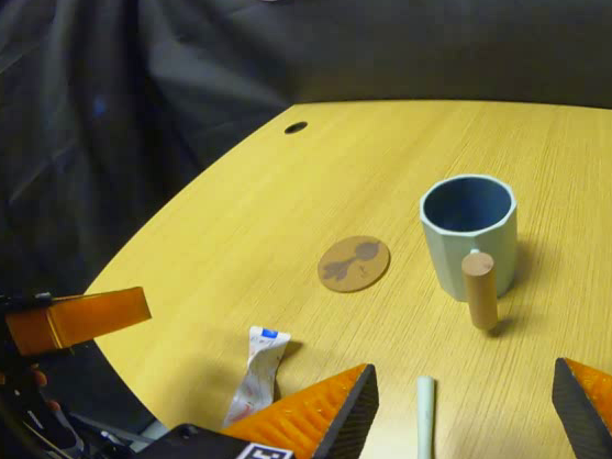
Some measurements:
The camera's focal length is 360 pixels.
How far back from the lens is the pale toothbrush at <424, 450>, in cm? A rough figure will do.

20 cm

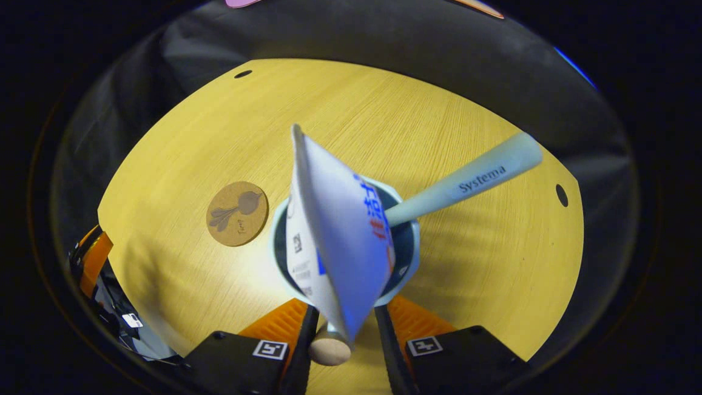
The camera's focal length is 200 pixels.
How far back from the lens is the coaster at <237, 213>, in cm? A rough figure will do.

19 cm

